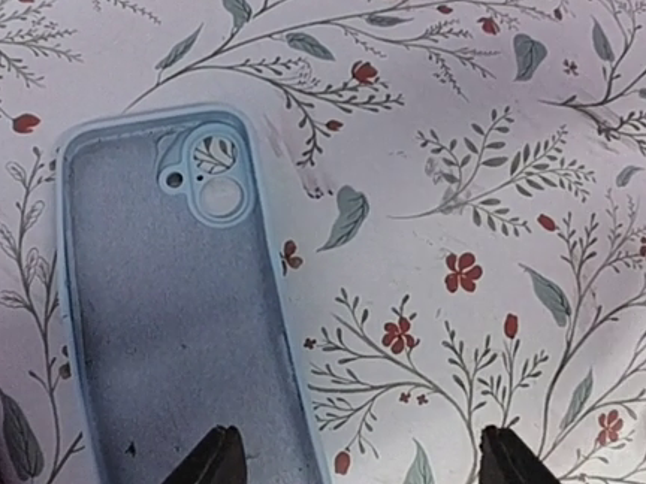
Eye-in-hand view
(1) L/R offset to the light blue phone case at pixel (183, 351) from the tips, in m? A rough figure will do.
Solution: It's 0.06 metres left.
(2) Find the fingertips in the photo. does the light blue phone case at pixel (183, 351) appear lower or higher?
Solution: The light blue phone case at pixel (183, 351) is higher in the photo.
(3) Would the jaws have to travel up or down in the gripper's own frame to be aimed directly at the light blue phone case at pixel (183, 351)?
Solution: It's down.
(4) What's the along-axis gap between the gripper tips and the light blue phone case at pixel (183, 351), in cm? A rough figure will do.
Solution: I'd say 6 centimetres.
